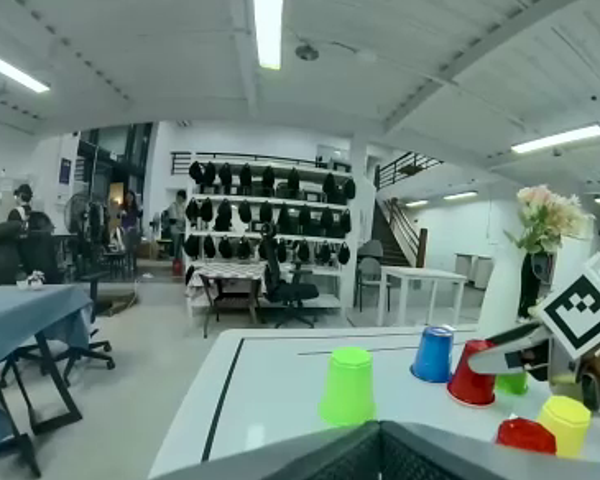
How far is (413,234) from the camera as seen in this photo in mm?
5126

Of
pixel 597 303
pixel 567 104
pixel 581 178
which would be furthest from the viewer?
pixel 581 178

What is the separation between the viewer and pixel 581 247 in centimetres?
274.6

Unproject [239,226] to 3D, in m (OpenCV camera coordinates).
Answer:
(-0.733, -0.176, 3.140)

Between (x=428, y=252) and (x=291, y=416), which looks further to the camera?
(x=428, y=252)

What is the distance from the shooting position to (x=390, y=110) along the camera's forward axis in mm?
3304

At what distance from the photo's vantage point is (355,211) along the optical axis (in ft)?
11.039

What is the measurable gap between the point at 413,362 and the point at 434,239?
5091 mm

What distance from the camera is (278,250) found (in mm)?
3105

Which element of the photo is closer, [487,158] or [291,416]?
[291,416]

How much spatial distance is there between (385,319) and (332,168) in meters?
2.147

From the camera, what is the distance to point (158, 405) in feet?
4.302

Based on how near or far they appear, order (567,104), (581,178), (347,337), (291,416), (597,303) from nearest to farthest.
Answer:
(597,303) → (291,416) → (347,337) → (567,104) → (581,178)

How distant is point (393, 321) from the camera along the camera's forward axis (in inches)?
115.88

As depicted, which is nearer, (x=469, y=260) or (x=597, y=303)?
(x=597, y=303)

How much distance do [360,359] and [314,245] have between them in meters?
2.965

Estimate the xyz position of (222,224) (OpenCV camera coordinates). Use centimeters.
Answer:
(-91.1, -19.6, 306.7)

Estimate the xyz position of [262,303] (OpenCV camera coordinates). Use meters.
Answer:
(-0.455, 0.716, 2.879)

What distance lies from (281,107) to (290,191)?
4.691ft

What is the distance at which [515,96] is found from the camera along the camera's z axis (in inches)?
78.55

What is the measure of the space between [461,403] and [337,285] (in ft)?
11.434

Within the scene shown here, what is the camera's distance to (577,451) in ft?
0.234

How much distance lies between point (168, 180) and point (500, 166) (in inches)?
223.75
